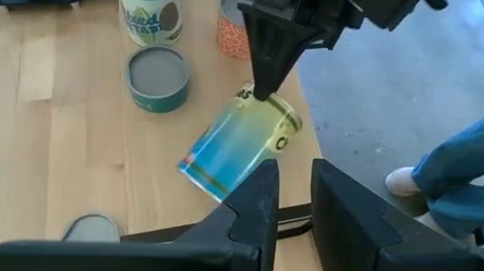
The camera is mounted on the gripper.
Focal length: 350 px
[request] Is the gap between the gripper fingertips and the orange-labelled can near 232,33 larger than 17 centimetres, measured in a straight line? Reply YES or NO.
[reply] YES
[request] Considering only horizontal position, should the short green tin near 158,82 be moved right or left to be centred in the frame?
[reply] right
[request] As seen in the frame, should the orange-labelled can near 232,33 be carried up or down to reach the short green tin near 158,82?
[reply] down
